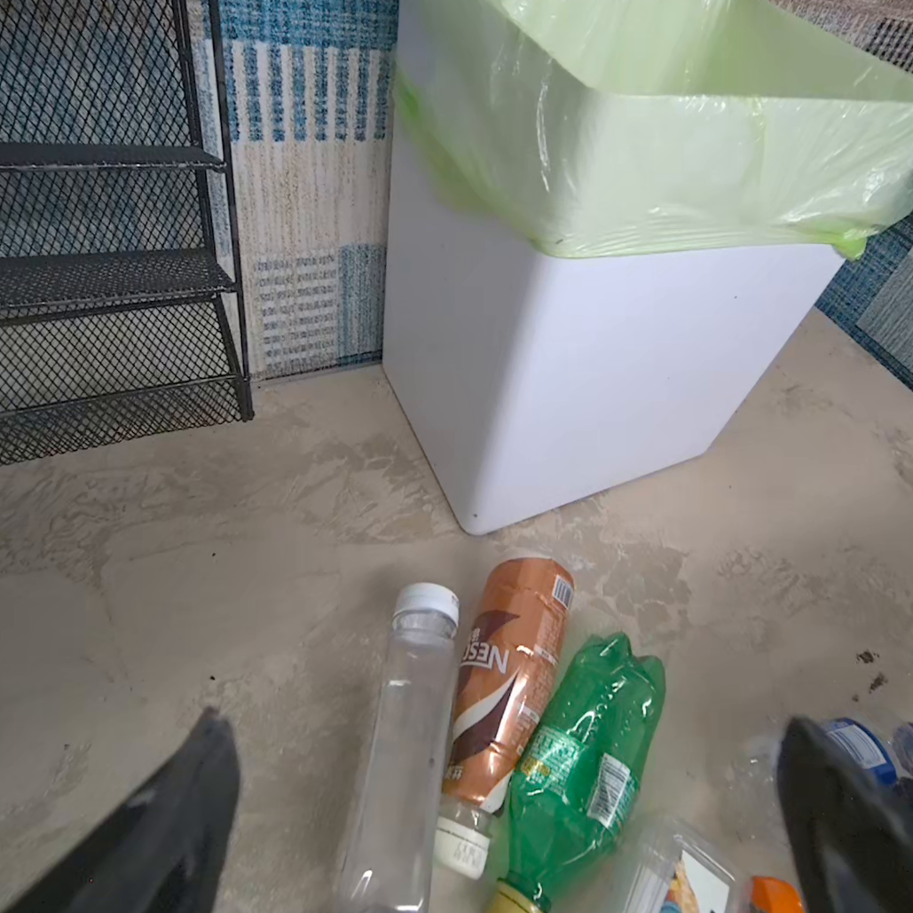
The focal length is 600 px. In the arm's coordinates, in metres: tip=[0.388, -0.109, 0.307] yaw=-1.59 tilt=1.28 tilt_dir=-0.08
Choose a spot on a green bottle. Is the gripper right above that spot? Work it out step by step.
Green bottle: pixel (582, 765)
Going straight down, the gripper lands: below the image
Error right in the image: about 0.097 m
Error up in the image: about 0.081 m
Image right, in the arm's axes = (cos(yaw), sin(yaw)) = (cos(-1.59), sin(-1.59)) = (-0.019, -1.000)
Image up, in the arm's axes = (-sin(yaw), cos(yaw)) = (1.000, -0.019)
Move = error right * image right + error up * image up = 0.097 * (-0.019, -1.000) + 0.081 * (1.000, -0.019) = (0.079, -0.099) m
Goal = tip + move = (0.388, -0.109) + (0.079, -0.099) = (0.467, -0.208) m
Length of the move = sqrt(0.079^2 + (-0.099)^2) = 0.127 m
Lined up (within 0.02 m)? 0.127 >= 0.02, so no
